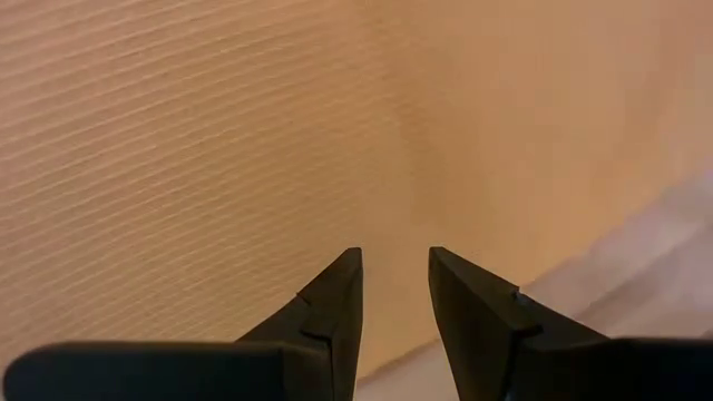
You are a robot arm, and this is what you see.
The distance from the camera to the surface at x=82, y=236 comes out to eleven centimetres.
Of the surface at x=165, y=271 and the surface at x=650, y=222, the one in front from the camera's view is the surface at x=165, y=271.
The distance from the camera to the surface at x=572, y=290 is twenty-one centimetres.
